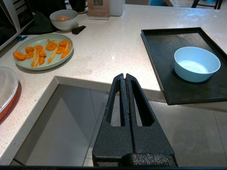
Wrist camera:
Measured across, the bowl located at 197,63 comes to 12.3 centimetres.
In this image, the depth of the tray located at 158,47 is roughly 54.7 centimetres.
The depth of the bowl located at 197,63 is 47.4 centimetres.
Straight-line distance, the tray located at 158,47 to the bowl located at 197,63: 14.1 centimetres.
